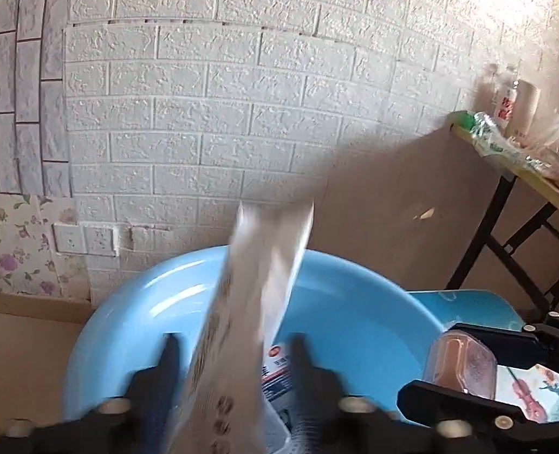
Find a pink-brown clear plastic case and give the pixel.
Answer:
(461, 366)

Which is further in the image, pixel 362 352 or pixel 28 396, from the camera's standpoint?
pixel 28 396

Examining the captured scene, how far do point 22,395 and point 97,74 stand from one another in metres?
0.863

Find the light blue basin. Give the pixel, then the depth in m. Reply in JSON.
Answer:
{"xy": [366, 306], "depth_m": 0.268}

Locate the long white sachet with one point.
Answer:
(236, 377)

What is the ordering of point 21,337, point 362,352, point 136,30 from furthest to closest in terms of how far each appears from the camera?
point 21,337
point 136,30
point 362,352

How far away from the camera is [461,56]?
645mm

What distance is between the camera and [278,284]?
4.64 inches

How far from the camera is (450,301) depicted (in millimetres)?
428

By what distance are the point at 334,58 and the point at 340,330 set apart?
1.841 feet

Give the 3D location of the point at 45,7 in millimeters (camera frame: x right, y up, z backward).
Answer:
(-441, 462, -436)

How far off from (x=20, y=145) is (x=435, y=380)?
2.726ft

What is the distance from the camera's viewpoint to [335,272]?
27.6cm

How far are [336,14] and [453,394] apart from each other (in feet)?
2.236

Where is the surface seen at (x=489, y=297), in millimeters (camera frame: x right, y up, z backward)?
(349, -104, -461)

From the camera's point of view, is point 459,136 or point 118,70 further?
point 459,136

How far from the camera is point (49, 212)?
2.211 feet

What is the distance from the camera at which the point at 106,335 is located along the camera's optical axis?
0.551 feet

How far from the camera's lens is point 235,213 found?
774mm

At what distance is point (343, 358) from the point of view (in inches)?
10.75
